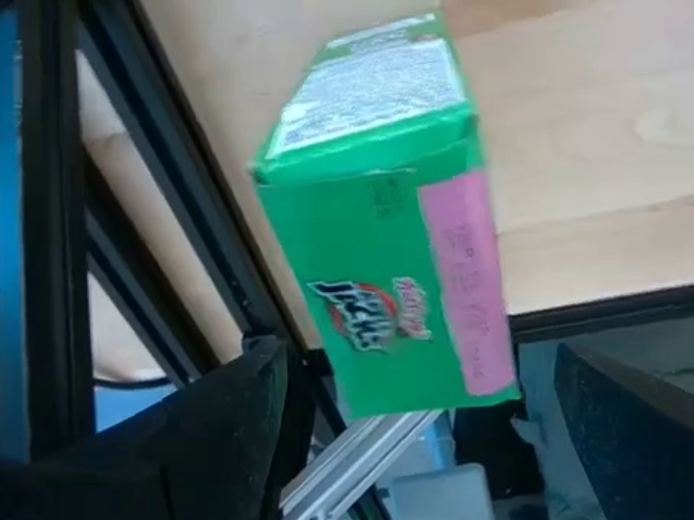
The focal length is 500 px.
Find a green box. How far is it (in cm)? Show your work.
Position in the image: (367, 167)
Edges: (279, 237), (487, 204)
Size in the image = sqrt((487 - 279)^2 + (237 - 204)^2) = 211 px
Physical size ≈ 3.7 cm
Distance = focal length * physical size / size in the image = 500 * 3.7 / 211 = 8.8 cm
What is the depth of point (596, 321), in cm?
24.8
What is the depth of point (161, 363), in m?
0.248
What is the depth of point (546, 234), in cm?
22.1
